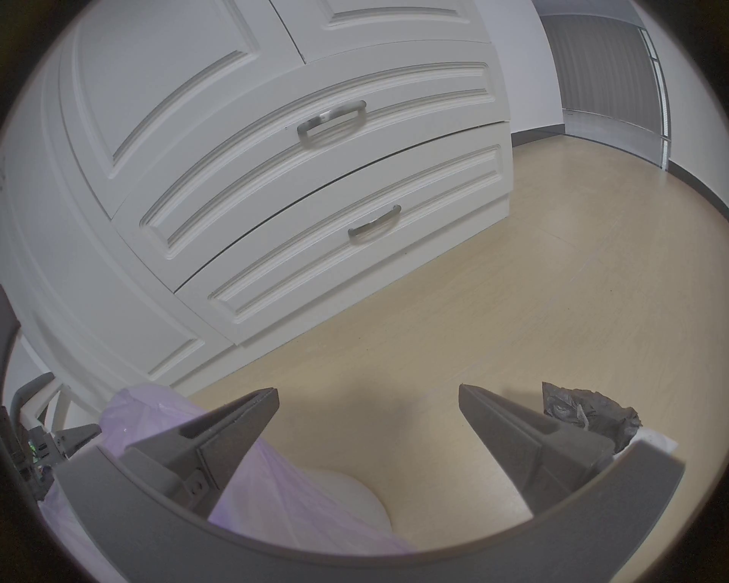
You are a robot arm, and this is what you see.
The camera is separated from the spot at pixel (467, 254) by 438 mm.
The spot at pixel (431, 320) lies at roughly 361 mm from the camera.
Comparing how far the spot at pixel (416, 325) and the spot at pixel (525, 173) are from the camera, the nearer is the spot at pixel (416, 325).
Going straight from the spot at pixel (352, 222) to the spot at pixel (210, 216) covers 236 mm.
